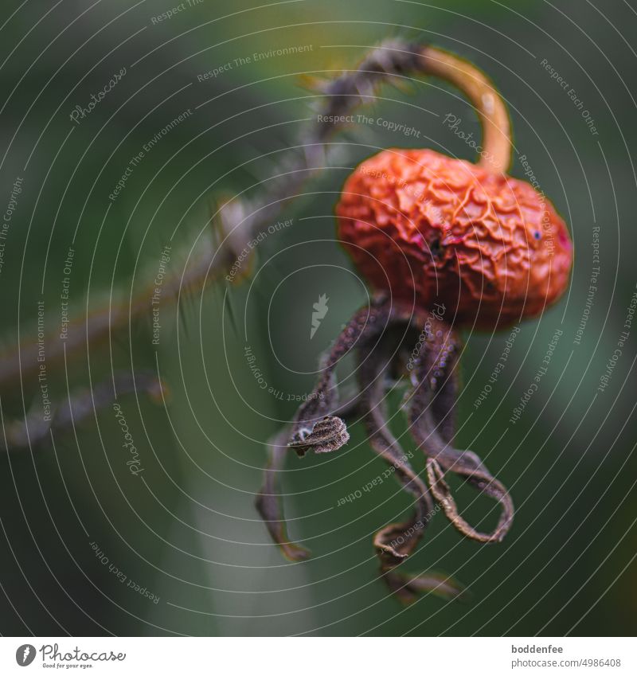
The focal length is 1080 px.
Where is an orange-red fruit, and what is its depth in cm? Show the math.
Pixel: (454, 237)
Edge pixels: (342, 194), (567, 280)
Size in the image = sqrt((567 - 342)**2 + (280 - 194)**2) = 241 px
Real size ~ 2.2 cm
Distance = focal length * real size / size in the image = 1080 * 2.2 / 241 = 9.9 cm
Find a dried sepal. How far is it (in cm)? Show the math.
Pixel: (392, 455)
Edge pixels: (372, 353), (407, 555)
Size in the image = sqrt((407 - 372)**2 + (555 - 353)**2) = 205 px
Real size ~ 1.9 cm
Distance = focal length * real size / size in the image = 1080 * 1.9 / 205 = 10.0 cm
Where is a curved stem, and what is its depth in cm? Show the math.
Pixel: (480, 102)
Edge pixels: (435, 48), (510, 161)
Size in the image = sqrt((510 - 435)**2 + (161 - 48)**2) = 136 px
Real size ~ 1.3 cm
Distance = focal length * real size / size in the image = 1080 * 1.3 / 136 = 10.3 cm
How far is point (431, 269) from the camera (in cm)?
10.0
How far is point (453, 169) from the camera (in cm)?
9.9
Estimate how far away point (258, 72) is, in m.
0.115
